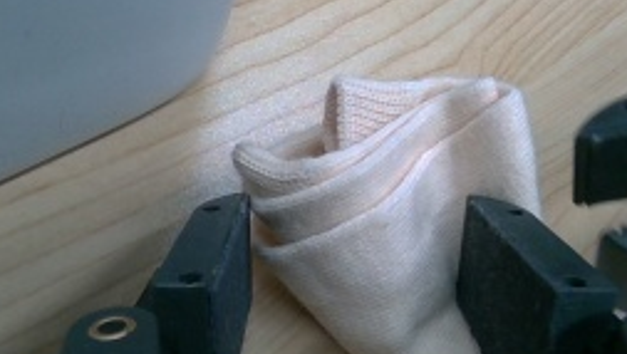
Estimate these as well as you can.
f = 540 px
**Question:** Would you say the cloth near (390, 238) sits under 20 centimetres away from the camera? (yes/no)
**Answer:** yes

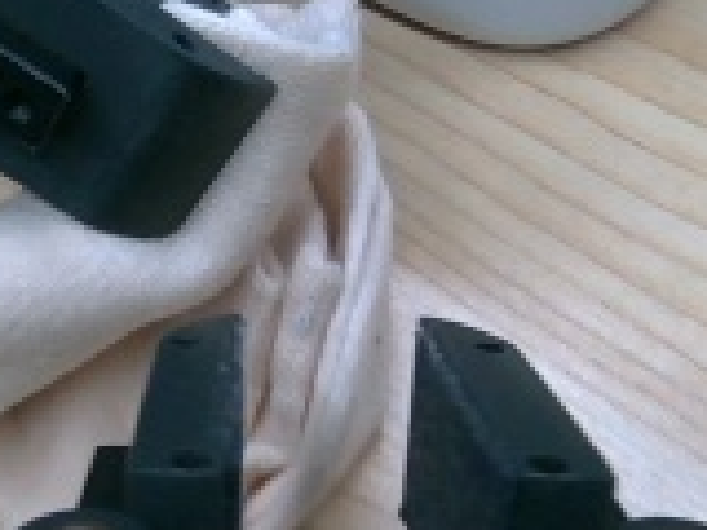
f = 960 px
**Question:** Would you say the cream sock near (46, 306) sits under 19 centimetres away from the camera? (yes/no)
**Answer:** yes

